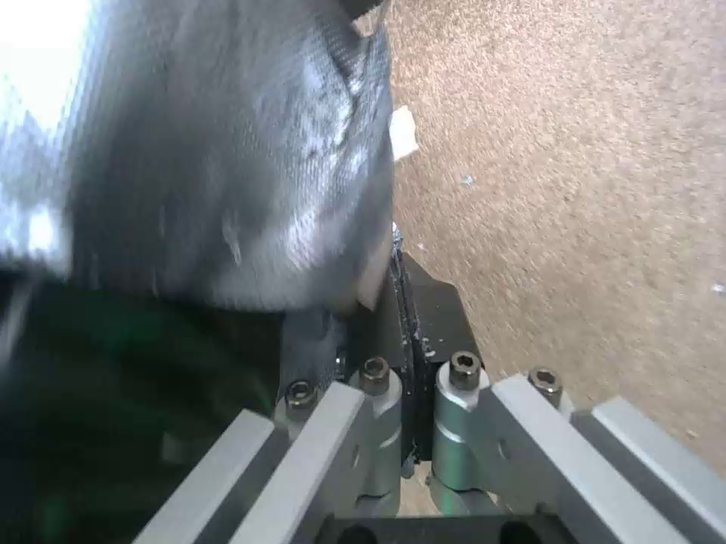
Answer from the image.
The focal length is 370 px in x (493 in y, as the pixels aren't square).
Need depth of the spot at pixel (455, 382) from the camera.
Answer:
Approx. 92 millimetres
